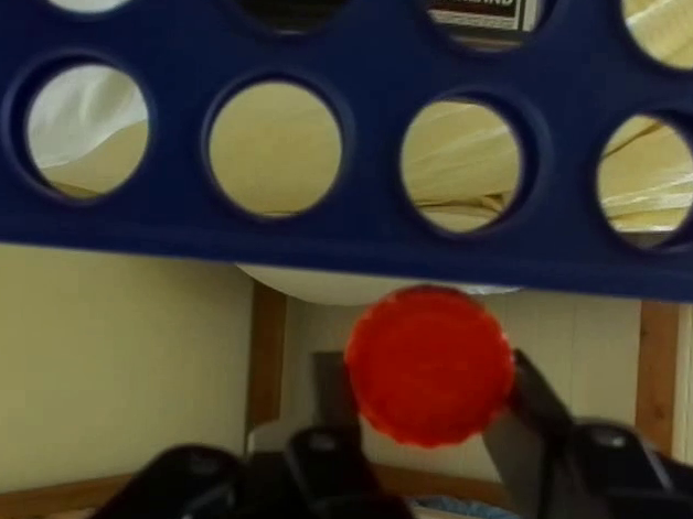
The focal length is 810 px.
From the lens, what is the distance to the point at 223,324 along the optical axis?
6.701ft

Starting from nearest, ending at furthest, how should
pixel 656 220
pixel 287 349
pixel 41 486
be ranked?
pixel 656 220, pixel 41 486, pixel 287 349

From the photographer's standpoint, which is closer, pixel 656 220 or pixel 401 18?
pixel 401 18

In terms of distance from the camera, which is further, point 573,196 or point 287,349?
point 287,349

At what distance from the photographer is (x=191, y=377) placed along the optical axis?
76.49 inches

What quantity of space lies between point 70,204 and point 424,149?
981 millimetres

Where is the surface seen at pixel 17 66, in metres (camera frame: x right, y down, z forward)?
(-0.057, -0.034, 0.138)

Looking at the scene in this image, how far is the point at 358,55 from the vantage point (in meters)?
0.144

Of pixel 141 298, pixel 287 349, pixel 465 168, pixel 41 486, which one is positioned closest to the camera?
pixel 465 168

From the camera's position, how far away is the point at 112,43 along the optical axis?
140 millimetres

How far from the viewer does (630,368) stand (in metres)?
1.668

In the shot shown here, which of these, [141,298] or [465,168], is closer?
[465,168]

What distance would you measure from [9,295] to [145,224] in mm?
1488

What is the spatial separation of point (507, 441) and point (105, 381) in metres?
1.660

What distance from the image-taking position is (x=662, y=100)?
14.8cm

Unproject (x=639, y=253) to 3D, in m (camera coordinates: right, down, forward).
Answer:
(0.052, -0.001, 0.151)

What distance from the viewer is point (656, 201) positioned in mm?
1203

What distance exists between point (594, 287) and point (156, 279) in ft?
5.756

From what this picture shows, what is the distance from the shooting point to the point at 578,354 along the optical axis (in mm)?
1718

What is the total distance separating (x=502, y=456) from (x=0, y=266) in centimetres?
148.8

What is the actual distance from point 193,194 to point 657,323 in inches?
64.07

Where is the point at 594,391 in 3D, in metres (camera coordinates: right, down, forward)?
(0.503, 0.273, 1.697)

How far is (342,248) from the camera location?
0.482 ft
